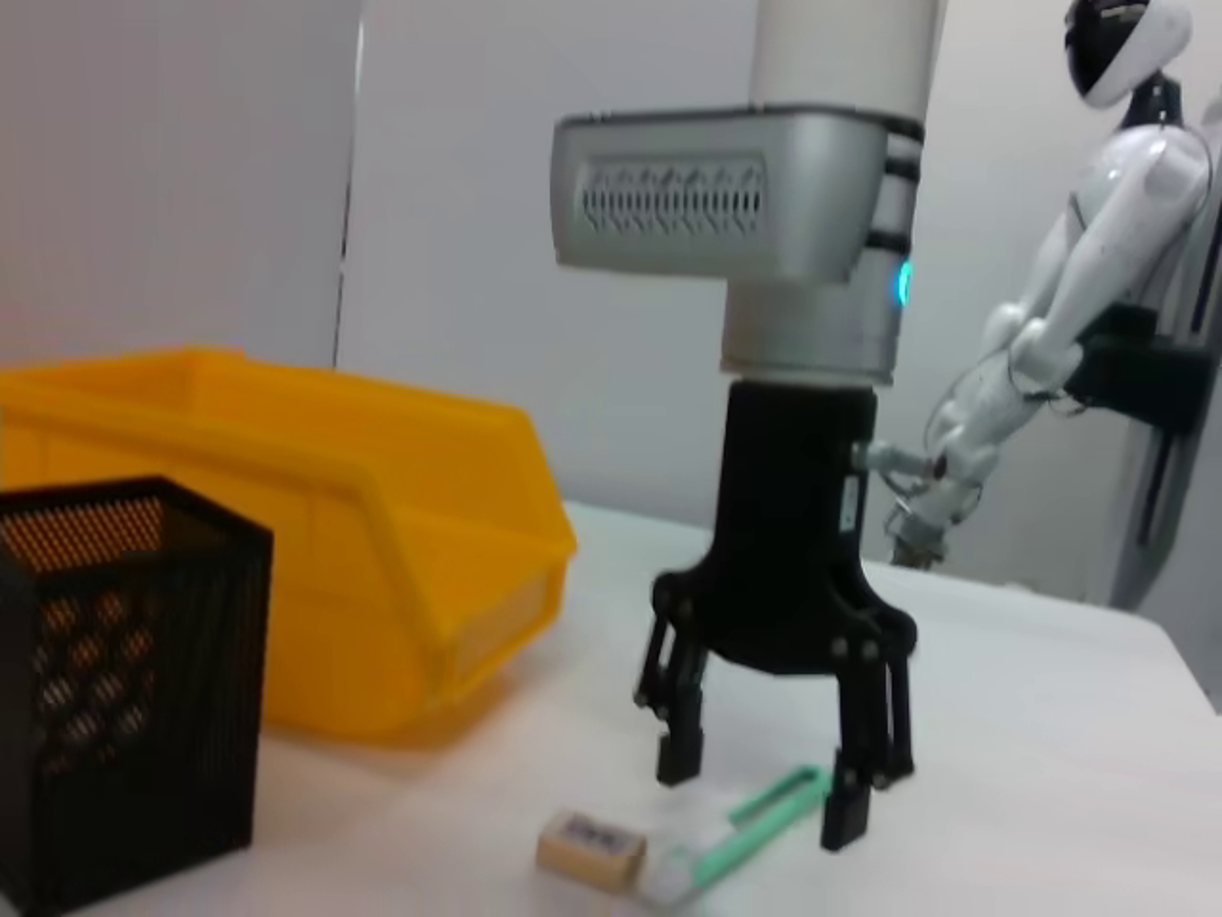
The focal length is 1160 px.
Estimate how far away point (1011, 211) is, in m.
2.312
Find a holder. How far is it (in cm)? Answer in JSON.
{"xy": [121, 690], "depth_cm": 33.0}
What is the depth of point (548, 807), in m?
0.431
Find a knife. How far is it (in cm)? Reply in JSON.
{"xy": [736, 837], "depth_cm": 40.8}
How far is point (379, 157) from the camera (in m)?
0.839
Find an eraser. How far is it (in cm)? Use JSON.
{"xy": [589, 849], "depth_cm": 38.4}
